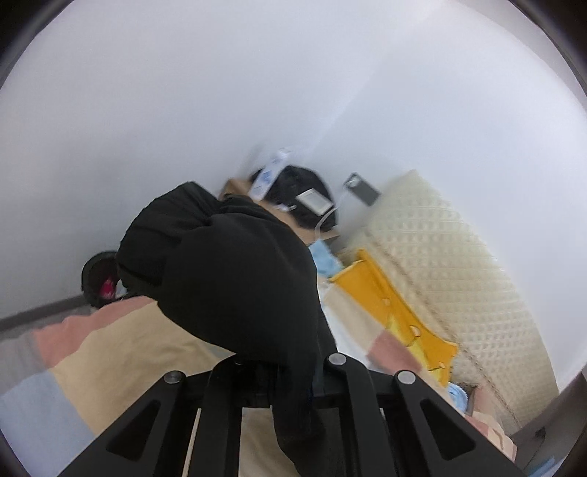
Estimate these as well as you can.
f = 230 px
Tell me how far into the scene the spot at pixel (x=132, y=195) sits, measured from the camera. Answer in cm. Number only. 55.7
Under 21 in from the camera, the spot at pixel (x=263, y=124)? no
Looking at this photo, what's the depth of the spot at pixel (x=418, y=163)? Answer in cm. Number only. 83.4
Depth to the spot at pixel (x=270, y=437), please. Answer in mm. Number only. 251
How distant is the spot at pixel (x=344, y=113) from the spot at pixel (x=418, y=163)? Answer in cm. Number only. 44.4
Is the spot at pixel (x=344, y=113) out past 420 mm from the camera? yes
